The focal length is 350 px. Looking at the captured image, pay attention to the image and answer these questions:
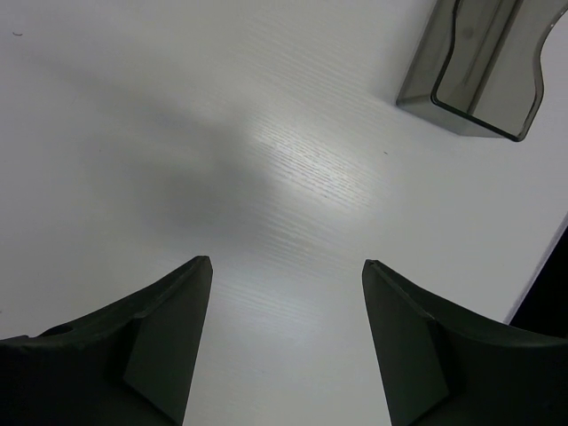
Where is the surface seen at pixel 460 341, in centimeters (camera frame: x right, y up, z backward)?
(3.2, -2.3, -6.5)

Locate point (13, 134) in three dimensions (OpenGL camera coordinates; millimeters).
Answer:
(-201, 60, -251)

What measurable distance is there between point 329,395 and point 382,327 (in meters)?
0.268

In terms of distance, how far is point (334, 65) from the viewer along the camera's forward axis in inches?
10.89

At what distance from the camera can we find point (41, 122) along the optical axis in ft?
0.828

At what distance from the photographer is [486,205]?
1.074ft

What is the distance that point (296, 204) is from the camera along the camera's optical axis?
0.975 ft

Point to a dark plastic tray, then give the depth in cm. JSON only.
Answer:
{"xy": [422, 62], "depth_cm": 27.2}

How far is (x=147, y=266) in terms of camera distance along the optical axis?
0.289 meters

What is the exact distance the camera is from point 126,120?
26.1cm

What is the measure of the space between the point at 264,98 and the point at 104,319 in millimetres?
225

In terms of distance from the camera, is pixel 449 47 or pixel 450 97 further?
pixel 450 97

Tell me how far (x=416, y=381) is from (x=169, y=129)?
0.245 metres

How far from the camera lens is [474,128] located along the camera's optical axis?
10.16 inches

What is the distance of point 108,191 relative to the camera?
0.888ft

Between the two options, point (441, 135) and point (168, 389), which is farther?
point (441, 135)

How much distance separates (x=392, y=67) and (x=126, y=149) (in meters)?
0.222
